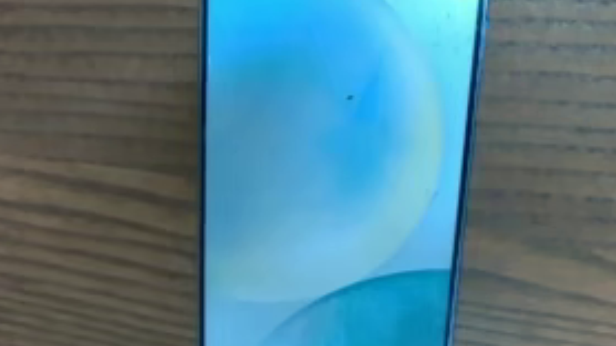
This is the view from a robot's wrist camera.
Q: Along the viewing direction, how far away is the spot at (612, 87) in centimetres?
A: Approx. 19.4 centimeters.
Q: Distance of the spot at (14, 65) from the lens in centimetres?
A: Approx. 22.0 centimeters.
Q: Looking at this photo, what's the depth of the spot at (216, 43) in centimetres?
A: Approx. 20.1 centimeters.
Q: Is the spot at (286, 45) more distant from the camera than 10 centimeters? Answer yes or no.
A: Yes.
